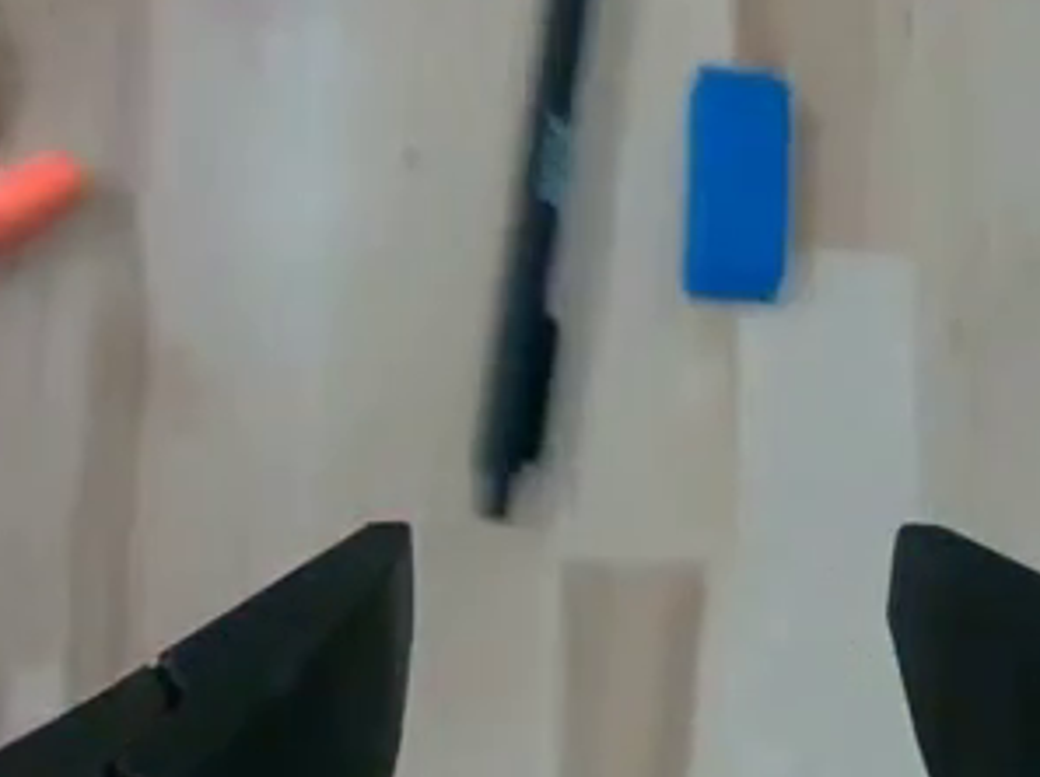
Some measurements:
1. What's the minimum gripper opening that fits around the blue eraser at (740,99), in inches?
about 0.9 inches
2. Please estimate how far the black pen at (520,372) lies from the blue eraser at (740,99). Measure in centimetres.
about 8.0 centimetres
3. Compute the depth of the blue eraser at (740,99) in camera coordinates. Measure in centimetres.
about 25.2 centimetres
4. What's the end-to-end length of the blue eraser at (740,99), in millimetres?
about 51 millimetres
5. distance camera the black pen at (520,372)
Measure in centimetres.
about 23.3 centimetres
